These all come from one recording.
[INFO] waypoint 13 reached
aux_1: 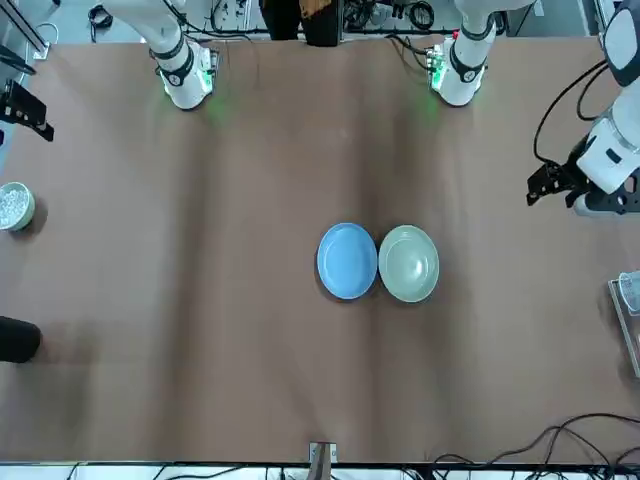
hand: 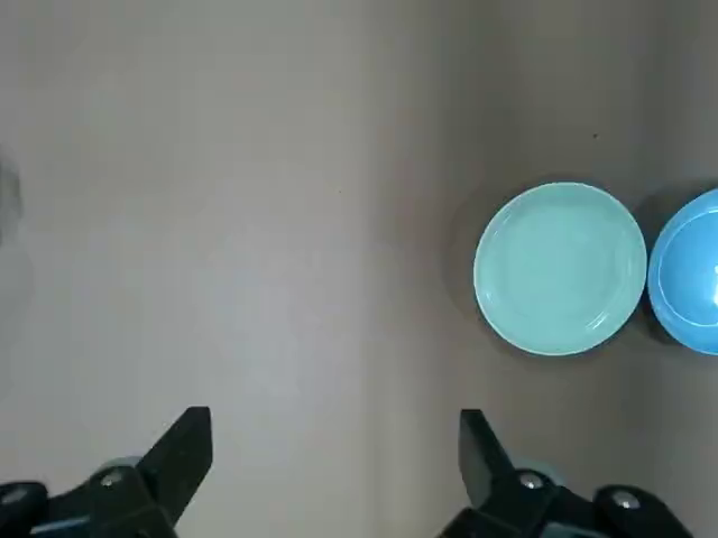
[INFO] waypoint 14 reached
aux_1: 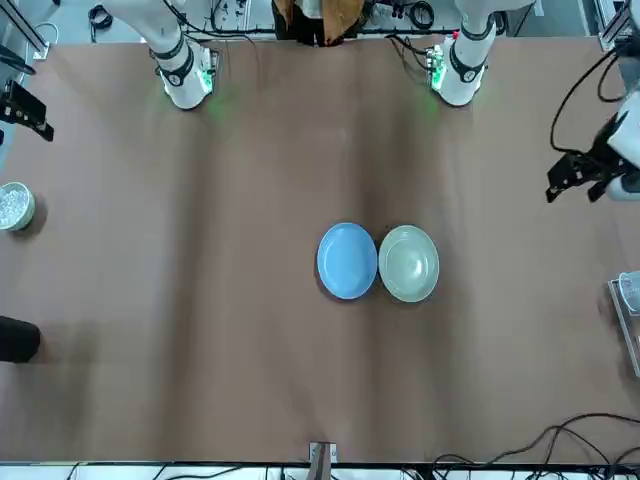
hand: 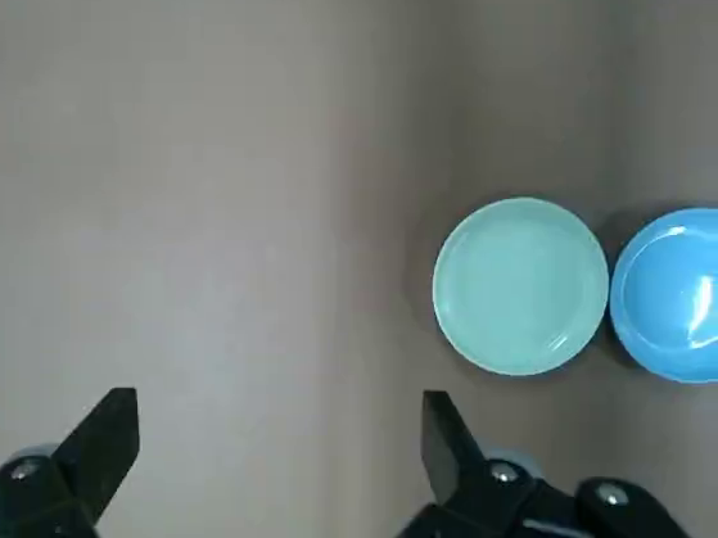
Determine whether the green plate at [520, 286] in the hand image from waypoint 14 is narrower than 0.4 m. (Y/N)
Y.
